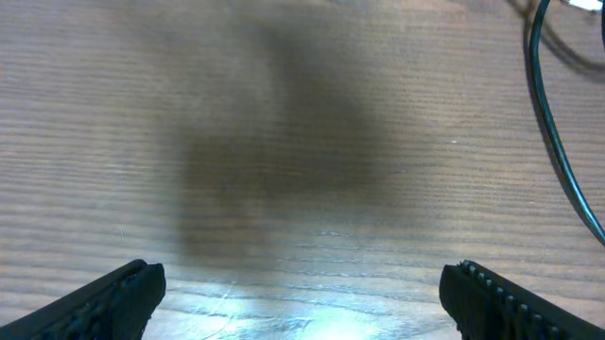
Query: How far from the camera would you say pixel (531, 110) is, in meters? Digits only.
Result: 0.187
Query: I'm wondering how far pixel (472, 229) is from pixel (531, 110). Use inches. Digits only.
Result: 3.3
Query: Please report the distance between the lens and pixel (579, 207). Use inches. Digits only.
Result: 7.2
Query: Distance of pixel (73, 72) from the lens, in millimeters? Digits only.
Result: 170
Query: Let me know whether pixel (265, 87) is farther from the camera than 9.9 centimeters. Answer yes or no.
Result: yes
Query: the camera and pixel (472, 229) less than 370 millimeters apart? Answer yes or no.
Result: yes
